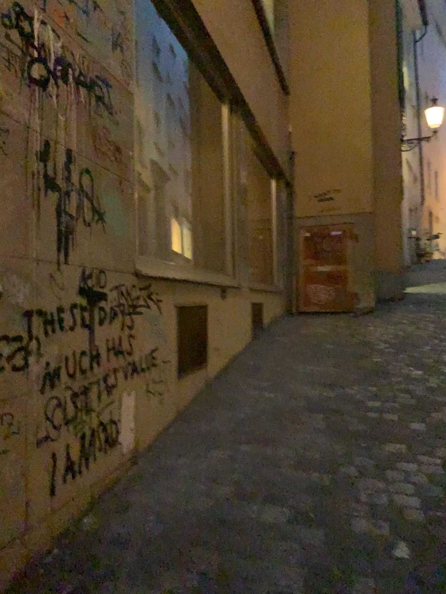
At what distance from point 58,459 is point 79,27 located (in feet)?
4.96

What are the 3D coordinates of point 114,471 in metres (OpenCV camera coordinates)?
(-0.43, 0.72, 1.98)

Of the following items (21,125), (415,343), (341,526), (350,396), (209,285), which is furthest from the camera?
(415,343)

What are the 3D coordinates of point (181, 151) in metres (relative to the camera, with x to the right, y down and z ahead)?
(-0.30, -1.04, 3.69)

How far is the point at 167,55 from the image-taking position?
3342 millimetres

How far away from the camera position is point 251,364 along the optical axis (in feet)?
12.9

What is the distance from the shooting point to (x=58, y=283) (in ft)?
5.37

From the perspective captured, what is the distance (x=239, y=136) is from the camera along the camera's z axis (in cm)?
439

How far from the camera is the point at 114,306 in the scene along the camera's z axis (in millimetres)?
2018

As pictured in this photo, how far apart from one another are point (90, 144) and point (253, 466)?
4.86ft

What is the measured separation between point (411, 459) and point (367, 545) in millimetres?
682

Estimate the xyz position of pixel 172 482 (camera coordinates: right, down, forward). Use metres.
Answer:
(-0.20, 0.78, 2.01)

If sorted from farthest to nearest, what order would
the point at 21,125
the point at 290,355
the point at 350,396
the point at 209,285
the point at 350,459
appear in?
1. the point at 290,355
2. the point at 209,285
3. the point at 350,396
4. the point at 350,459
5. the point at 21,125

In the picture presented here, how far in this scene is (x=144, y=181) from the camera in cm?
234

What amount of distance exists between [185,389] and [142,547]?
1294 millimetres

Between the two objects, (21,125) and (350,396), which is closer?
(21,125)

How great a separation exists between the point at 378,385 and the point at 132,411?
1783 millimetres

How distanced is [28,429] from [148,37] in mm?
2484

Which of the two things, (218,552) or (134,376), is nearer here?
(218,552)

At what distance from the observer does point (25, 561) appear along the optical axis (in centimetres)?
147

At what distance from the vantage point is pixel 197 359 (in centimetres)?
306

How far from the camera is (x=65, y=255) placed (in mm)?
1679
